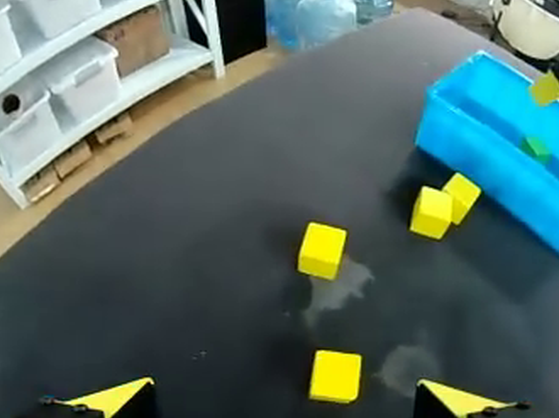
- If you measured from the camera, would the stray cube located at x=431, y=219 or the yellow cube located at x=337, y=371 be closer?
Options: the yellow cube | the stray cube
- the yellow cube
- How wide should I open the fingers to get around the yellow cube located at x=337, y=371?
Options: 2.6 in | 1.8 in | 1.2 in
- 1.2 in
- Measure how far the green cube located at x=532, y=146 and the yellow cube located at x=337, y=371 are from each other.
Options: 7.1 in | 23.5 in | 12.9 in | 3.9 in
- 12.9 in
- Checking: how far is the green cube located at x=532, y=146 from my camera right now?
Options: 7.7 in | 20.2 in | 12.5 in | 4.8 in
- 12.5 in
